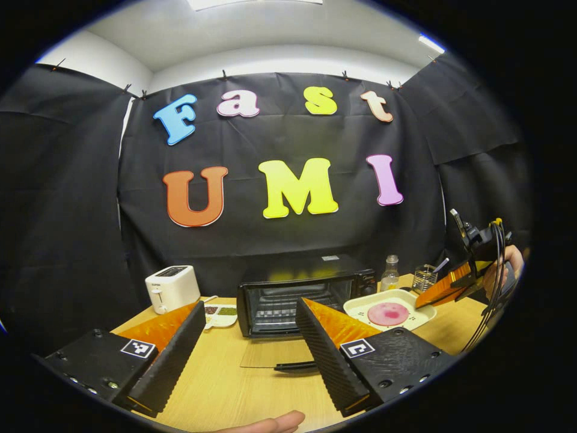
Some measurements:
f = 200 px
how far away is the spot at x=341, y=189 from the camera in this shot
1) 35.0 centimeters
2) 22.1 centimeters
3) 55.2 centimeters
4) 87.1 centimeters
4) 87.1 centimeters

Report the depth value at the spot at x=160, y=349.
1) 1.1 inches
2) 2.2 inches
2) 2.2 inches

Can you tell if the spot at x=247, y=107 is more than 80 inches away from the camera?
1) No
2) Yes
1) No

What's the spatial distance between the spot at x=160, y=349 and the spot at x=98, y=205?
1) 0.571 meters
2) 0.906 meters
2) 0.906 meters

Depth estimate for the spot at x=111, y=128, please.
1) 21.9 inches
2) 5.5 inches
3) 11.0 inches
1) 21.9 inches

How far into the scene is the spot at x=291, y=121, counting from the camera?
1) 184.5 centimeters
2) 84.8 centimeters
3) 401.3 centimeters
2) 84.8 centimeters

